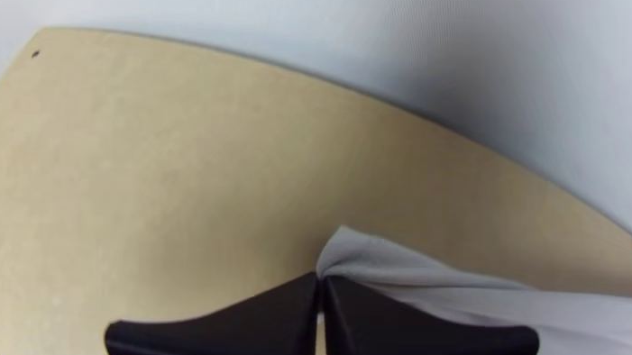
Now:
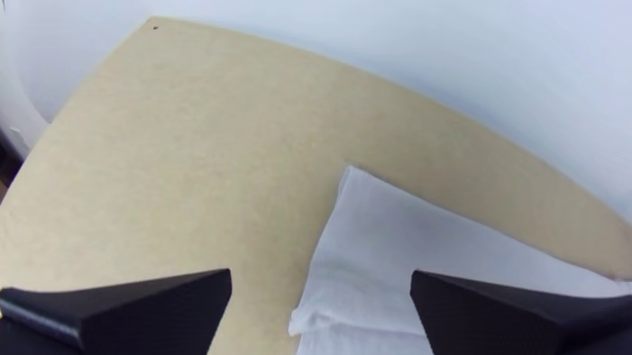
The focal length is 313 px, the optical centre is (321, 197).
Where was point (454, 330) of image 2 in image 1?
on the gripper
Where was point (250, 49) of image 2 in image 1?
[181, 80]
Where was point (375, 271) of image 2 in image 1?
out of view
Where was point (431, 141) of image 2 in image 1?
[534, 271]
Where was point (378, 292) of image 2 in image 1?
out of view
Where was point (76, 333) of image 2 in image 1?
on the gripper
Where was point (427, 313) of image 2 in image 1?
on the gripper
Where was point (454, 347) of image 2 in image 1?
on the gripper
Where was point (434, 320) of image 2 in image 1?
on the gripper
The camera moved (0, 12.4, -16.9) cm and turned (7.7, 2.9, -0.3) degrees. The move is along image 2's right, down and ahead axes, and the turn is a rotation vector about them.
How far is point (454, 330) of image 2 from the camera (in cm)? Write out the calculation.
Match in image 1: it moves with the camera, so can't triangulate
Estimated depth ≈ 7.7 cm
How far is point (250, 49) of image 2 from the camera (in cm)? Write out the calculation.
Match in image 1: (181, 80)
Lens distortion: too large to triangulate
Estimated depth ≈ 31.1 cm
